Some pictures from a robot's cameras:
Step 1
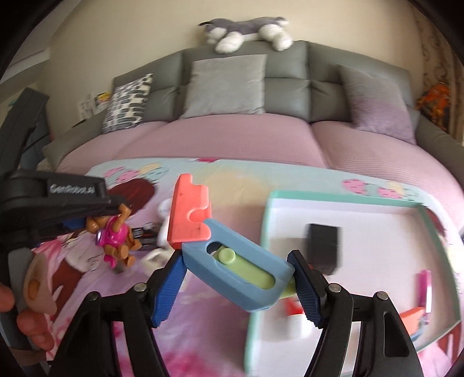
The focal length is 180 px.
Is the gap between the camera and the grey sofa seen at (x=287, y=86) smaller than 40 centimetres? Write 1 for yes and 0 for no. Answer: 0
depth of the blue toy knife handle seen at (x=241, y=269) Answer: roughly 9.7 centimetres
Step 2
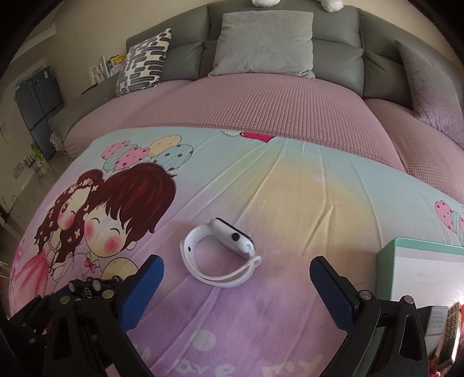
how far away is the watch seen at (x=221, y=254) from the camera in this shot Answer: roughly 14.3 centimetres
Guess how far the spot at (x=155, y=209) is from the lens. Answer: roughly 17.6 centimetres
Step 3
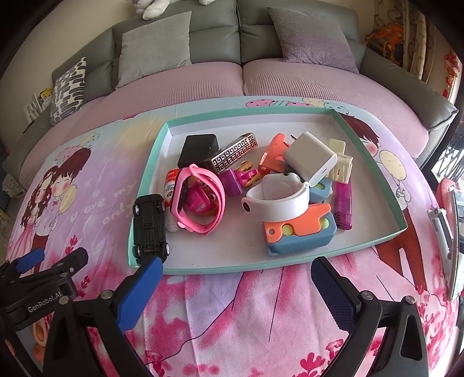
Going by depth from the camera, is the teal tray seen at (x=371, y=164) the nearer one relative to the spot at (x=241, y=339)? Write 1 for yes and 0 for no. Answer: 0
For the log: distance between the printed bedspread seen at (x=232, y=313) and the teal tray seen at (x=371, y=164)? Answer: roughly 23.8 centimetres
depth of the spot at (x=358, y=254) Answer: roughly 14.6 centimetres
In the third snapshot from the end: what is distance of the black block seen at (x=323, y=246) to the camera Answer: roughly 16.8 centimetres
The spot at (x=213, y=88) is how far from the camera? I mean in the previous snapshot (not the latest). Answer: roughly 43.1 centimetres
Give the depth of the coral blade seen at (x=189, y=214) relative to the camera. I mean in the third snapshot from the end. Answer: roughly 12.1 centimetres
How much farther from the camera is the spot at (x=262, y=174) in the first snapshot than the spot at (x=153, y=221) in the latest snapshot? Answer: 17.2 centimetres
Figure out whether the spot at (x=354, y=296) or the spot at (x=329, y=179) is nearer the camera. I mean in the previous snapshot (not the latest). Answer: the spot at (x=354, y=296)
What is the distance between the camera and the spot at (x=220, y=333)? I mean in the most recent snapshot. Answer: roughly 12.4 centimetres
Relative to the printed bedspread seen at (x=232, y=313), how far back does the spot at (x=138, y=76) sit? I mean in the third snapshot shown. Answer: roughly 44.3 centimetres
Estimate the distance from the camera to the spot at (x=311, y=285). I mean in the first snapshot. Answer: roughly 7.5 centimetres
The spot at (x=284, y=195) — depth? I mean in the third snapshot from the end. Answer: roughly 24.4 centimetres
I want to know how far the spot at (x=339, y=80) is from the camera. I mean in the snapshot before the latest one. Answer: roughly 49.4 centimetres
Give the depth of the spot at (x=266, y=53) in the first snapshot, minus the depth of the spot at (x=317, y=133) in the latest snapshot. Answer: 44.6 centimetres
